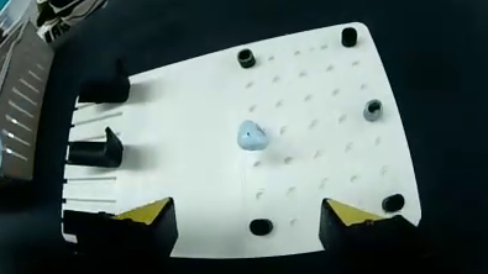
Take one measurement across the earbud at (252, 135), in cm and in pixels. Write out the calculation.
Real size ~ 1.8 cm
Endpoints: (237, 135), (268, 135)
Size in pixels = 268 - 237 = 31 px
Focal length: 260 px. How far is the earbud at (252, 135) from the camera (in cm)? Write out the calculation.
Distance from the camera = focal length * real size / size in pixels = 260 * 1.8 / 31 = 15.1 cm
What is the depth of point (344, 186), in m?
0.147
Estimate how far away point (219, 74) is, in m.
0.206
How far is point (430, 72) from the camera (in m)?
0.165
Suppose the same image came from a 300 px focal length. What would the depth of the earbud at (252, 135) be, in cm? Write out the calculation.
Distance from the camera = focal length * real size / size in pixels = 300 * 1.8 / 31 = 17.4 cm
